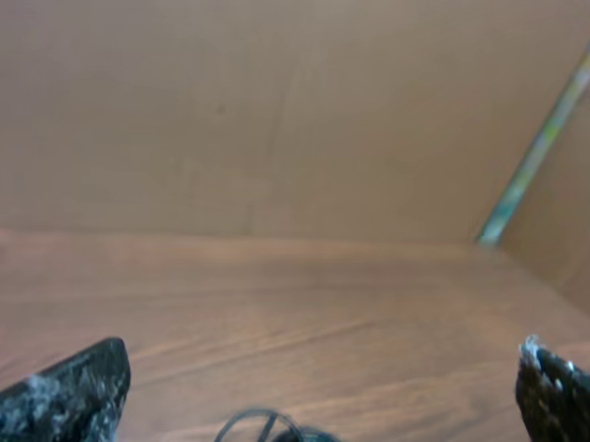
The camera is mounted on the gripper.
The surface at 416,60 lies at roughly 28.4 inches from the camera.
The distance separating the surface at 446,381 and the surface at 23,100 is roughly 27.2 inches.
From the lens, the surface at 382,339 is about 24.1 inches away.
